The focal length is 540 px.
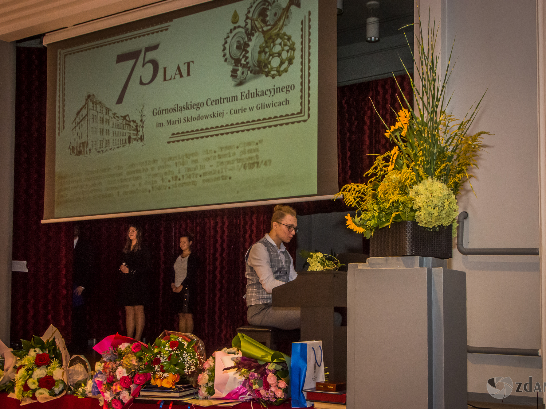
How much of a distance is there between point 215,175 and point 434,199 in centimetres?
209

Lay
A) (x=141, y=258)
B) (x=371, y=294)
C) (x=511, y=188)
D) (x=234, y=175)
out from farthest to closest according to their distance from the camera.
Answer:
(x=141, y=258)
(x=234, y=175)
(x=511, y=188)
(x=371, y=294)

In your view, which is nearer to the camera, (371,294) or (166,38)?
(371,294)

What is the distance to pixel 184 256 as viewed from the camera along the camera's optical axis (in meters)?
6.29

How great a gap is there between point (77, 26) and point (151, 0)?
0.82m

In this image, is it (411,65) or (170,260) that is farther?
(170,260)

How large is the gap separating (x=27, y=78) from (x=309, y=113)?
3123 mm

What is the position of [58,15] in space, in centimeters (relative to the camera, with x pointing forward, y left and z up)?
(430, 172, 152)

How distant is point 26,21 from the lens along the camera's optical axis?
4410 mm

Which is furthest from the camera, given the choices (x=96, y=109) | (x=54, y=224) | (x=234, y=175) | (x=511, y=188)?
(x=54, y=224)

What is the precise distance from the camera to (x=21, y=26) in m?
4.43

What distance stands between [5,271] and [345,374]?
332 cm

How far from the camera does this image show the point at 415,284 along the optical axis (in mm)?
1842

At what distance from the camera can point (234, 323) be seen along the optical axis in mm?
6148

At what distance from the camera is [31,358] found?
2.74 m

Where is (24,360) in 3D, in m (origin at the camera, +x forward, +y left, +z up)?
(2.74, 1.27, -0.80)

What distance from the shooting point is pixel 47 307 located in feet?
16.9

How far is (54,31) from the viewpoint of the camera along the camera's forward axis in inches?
181

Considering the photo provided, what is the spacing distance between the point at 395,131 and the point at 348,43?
391 centimetres

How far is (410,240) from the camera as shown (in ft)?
6.19

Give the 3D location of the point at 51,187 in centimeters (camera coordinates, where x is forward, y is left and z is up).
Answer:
(443, 184, 14)

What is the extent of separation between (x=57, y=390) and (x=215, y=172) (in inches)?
66.4

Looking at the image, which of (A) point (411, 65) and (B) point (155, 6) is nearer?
(B) point (155, 6)
